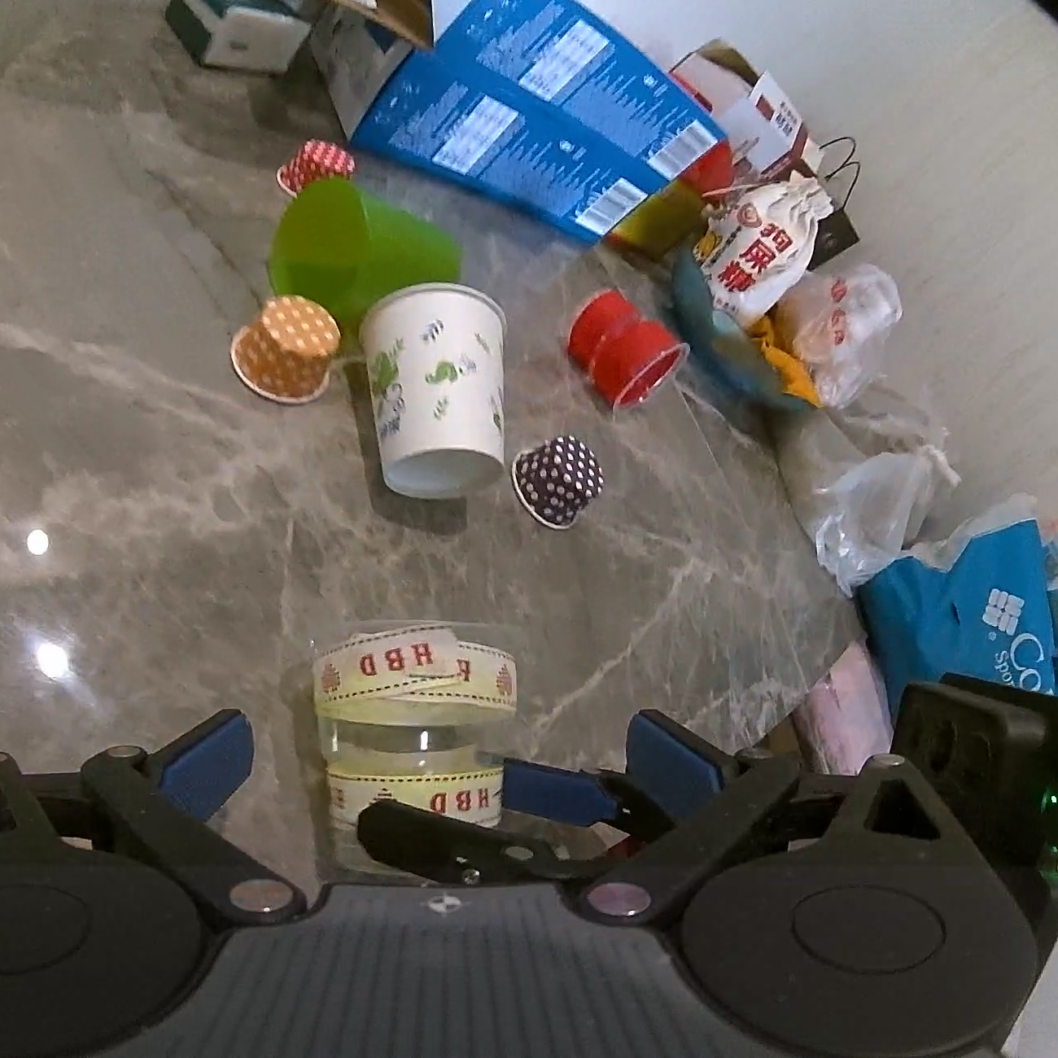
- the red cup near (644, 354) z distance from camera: 37.8 centimeters
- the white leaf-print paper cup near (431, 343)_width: 5.8 centimeters
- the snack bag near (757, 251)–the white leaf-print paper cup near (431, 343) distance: 46.5 centimeters
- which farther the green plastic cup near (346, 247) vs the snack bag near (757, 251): the snack bag
